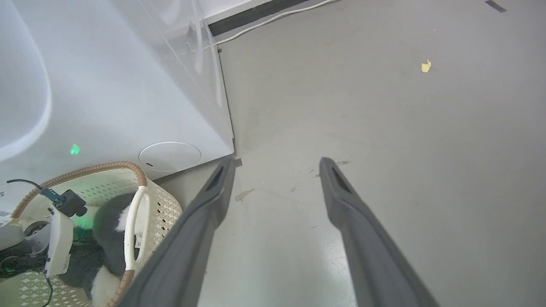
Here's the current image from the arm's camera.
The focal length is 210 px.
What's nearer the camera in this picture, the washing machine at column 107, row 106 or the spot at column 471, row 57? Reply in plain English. Closer: the washing machine at column 107, row 106
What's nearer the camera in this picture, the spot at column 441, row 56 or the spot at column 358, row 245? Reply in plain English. Closer: the spot at column 358, row 245
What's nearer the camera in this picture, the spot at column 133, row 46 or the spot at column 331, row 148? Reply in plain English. Closer: the spot at column 133, row 46
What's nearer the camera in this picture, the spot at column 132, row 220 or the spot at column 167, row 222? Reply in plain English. Closer: the spot at column 132, row 220
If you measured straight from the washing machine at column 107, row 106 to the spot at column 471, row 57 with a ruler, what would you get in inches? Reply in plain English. That's roughly 30 inches.
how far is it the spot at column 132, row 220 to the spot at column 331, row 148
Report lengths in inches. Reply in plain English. Roughly 15 inches in a straight line.
